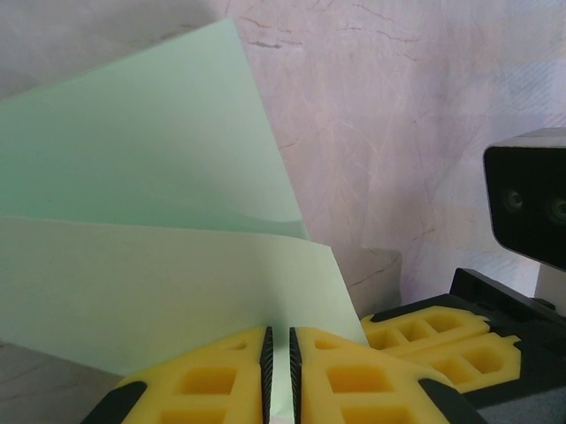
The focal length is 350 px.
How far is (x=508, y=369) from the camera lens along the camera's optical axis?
9.6 cm

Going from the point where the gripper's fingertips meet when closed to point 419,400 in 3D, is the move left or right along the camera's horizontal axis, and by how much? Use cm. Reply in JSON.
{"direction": "right", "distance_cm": 2.2}

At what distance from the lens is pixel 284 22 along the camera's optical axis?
3.47 inches

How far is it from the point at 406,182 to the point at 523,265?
0.256 meters

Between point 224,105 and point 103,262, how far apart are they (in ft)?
0.133

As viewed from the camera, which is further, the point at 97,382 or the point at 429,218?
the point at 429,218

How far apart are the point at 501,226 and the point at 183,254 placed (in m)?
0.121

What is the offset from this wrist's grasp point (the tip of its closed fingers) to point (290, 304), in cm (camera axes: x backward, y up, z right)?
(0.0, 1.1, 0.3)

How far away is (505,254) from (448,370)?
0.702ft

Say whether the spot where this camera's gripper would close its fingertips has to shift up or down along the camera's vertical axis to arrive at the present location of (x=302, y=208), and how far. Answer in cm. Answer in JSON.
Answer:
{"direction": "up", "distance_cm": 3.7}

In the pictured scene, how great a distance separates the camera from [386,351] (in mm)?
114

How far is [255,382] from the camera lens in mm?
63

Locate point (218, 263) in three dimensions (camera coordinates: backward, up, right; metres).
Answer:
(-0.078, -0.011, -0.013)

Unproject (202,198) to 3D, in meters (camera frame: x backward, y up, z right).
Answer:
(-0.075, 0.003, -0.016)

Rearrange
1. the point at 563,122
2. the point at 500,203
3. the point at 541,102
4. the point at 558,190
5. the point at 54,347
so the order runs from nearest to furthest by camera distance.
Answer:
the point at 54,347 → the point at 558,190 → the point at 500,203 → the point at 541,102 → the point at 563,122

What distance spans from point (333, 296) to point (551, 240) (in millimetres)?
74

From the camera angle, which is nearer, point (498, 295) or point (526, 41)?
point (498, 295)

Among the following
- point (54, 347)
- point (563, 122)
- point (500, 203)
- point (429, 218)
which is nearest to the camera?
point (54, 347)

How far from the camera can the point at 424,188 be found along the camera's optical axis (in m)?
0.157

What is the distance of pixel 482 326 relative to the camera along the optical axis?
4.54 inches

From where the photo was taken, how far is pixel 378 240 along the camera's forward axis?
0.137 m

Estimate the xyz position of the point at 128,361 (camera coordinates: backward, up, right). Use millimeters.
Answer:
(-69, -30, -30)

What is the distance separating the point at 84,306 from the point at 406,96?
0.417ft

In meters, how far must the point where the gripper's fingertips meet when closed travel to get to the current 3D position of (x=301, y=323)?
0.008

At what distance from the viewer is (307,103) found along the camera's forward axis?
3.88 inches

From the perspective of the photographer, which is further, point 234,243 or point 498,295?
point 498,295

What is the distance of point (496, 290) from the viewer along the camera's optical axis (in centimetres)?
13.9
